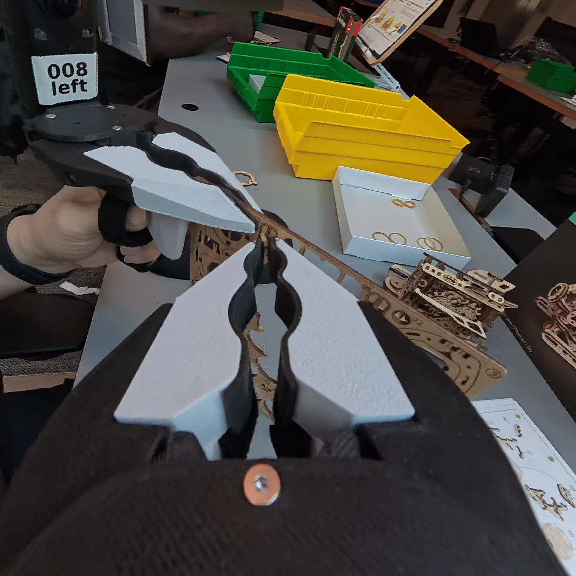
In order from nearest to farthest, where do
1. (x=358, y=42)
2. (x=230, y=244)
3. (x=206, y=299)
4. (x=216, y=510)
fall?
(x=216, y=510) → (x=206, y=299) → (x=230, y=244) → (x=358, y=42)

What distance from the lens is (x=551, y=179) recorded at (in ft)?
6.46

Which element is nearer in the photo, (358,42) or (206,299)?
(206,299)

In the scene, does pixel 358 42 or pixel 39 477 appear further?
pixel 358 42

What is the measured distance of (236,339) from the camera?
3.26 inches

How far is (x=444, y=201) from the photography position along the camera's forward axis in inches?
23.21

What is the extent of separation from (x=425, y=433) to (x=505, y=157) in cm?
256.5

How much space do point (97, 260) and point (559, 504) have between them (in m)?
0.41

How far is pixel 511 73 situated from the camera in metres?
1.84

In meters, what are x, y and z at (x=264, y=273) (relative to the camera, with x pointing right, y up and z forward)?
(-0.025, 0.016, 0.306)

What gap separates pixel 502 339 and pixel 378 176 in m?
0.30

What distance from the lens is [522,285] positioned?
0.39m

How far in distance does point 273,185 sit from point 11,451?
0.47m

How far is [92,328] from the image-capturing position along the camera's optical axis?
278 millimetres

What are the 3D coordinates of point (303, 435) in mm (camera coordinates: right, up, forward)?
(10, -110, 245)

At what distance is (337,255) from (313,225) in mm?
64

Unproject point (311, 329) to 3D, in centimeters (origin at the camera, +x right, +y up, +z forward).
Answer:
(0.6, -1.1, 8.7)

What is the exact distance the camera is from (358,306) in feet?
0.31

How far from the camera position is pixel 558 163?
6.306ft

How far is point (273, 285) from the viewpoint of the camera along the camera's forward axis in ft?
1.19

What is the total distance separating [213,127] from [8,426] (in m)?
0.56

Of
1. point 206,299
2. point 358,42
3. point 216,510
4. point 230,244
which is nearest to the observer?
point 216,510
